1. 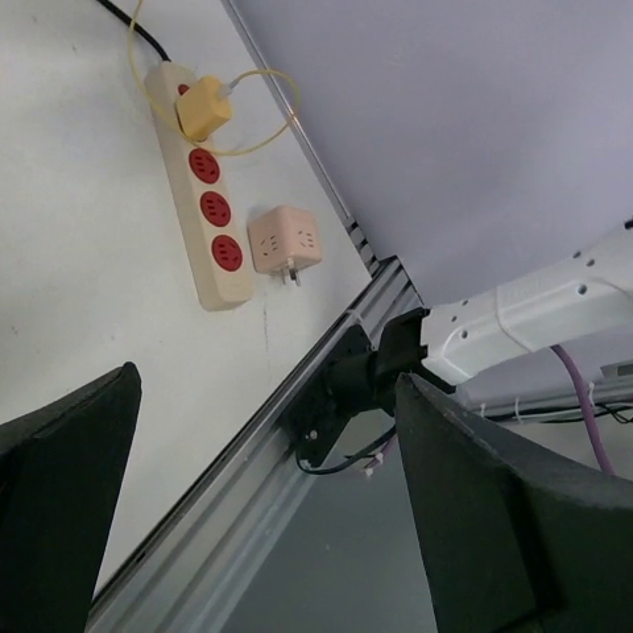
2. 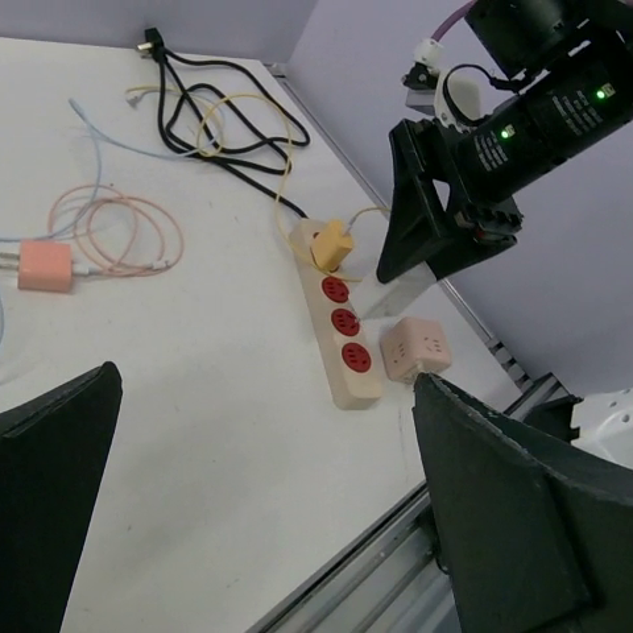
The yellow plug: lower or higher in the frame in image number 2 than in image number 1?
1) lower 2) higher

1) lower

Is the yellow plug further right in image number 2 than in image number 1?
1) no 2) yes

2) yes

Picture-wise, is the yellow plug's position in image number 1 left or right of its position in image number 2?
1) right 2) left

2) left

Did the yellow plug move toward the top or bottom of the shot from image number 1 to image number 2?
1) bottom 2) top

1) bottom

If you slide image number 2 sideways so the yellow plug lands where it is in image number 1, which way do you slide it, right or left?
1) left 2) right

1) left

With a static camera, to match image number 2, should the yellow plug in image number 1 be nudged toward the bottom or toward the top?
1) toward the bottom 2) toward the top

1) toward the bottom

